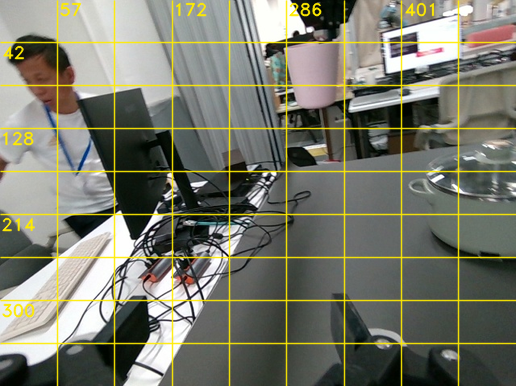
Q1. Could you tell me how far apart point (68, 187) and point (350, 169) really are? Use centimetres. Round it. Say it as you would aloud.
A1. One hundred twenty-four centimetres.

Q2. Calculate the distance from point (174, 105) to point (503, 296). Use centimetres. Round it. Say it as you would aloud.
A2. Two hundred thirty-five centimetres.

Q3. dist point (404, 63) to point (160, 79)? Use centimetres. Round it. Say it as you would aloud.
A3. One hundred eighty-three centimetres.

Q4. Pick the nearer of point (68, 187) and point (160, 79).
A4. Point (68, 187).

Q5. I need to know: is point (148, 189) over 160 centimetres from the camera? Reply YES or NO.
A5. NO.

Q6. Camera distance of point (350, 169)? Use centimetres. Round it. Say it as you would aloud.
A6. One hundred fourteen centimetres.

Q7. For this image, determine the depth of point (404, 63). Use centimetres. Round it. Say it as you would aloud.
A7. Two hundred thirty-three centimetres.

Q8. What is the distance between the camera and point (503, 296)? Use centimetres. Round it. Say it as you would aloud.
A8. Fifty centimetres.

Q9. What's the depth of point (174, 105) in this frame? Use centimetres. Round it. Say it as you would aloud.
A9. Two hundred forty-one centimetres.

